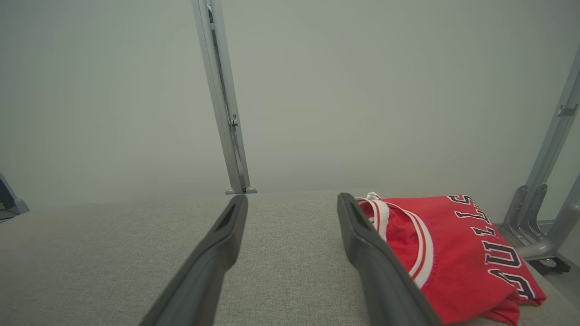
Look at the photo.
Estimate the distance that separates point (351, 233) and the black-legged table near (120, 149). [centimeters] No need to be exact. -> No black-legged table in this image.
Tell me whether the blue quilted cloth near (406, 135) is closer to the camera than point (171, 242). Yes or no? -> Not found.
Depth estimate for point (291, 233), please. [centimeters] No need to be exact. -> 37
